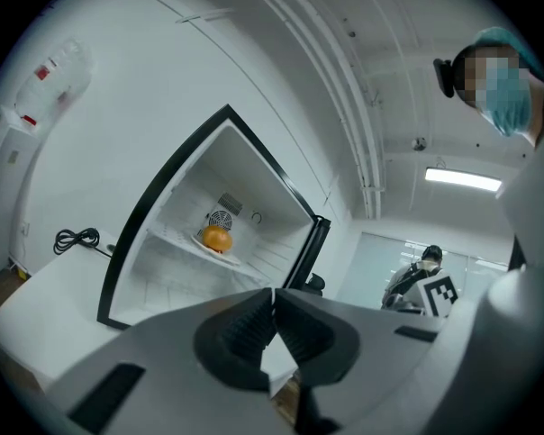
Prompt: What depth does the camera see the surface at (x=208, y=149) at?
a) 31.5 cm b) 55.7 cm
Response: a)

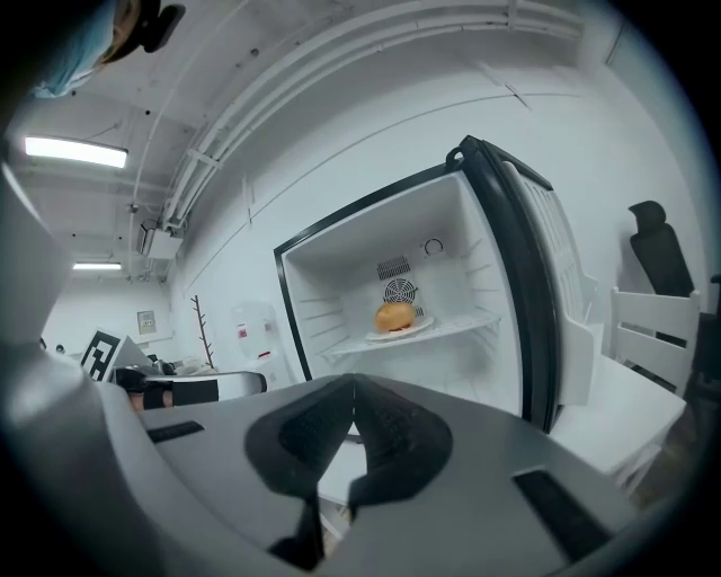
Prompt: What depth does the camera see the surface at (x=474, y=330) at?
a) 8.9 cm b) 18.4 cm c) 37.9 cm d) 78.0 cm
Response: c)

